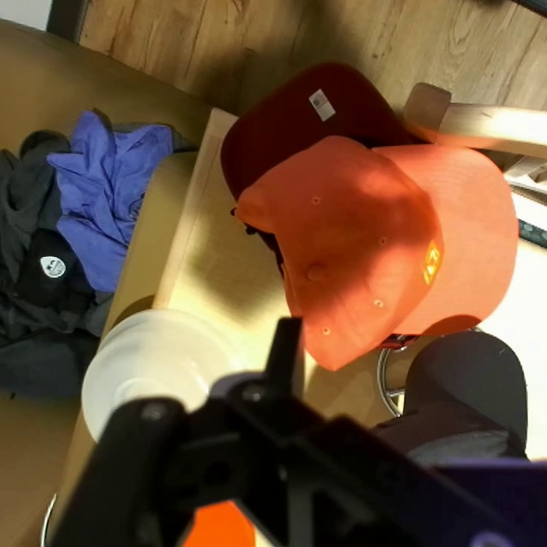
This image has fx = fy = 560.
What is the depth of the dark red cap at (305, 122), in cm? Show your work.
True size ≈ 16.6 cm
Edge pixels: (221, 147), (384, 99)
Apparent size = √((384 - 221)² + (147 - 99)²) = 170 px
Distance = focal length · true size / apparent size = 560 · 16.6 / 170 = 54.7 cm
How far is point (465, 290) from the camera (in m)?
0.52
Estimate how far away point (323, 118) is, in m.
0.53
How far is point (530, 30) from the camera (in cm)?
120.1
